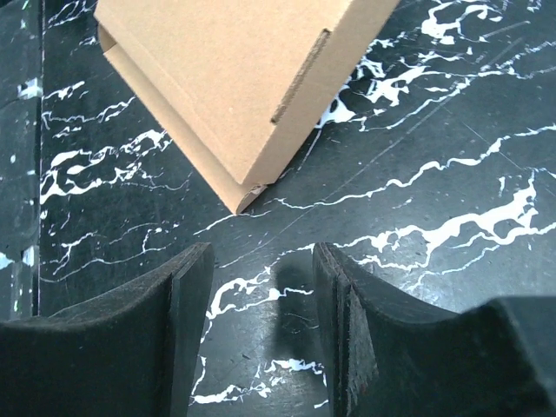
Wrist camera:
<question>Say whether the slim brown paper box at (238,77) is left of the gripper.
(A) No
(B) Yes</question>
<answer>(B) Yes</answer>
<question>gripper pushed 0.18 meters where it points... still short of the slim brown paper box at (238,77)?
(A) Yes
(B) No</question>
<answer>(B) No</answer>
